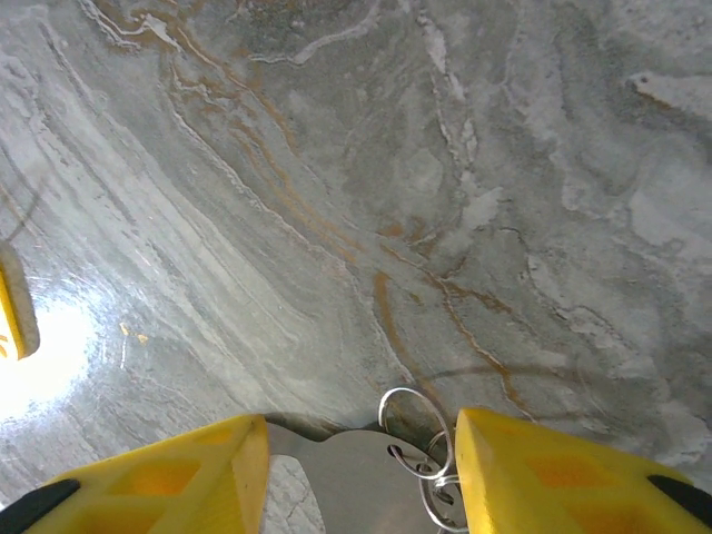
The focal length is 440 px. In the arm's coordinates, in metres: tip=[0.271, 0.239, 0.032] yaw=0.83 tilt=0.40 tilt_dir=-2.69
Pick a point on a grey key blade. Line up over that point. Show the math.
Grey key blade: at (367, 494)
Where the gripper would land: (388, 386)
Gap right in the image ≈ -0.007 m
Gap up in the image ≈ -0.037 m
Image right, in the arm's axes = (cos(yaw), sin(yaw)) = (cos(0.83), sin(0.83)) = (0.675, 0.738)
Image up, in the arm's axes = (-sin(yaw), cos(yaw)) = (-0.738, 0.675)
Move = gap right × image right + gap up × image up = -0.007 × (0.675, 0.738) + (-0.037) × (-0.738, 0.675) = (0.023, -0.030) m
Target = tip + move = (0.271, 0.239) + (0.023, -0.030) = (0.294, 0.209) m
Length of the move = √(0.023² + (-0.030)²) = 0.038 m
Lined up already (within 0.02 m)? 0.038 ≥ 0.02, so no
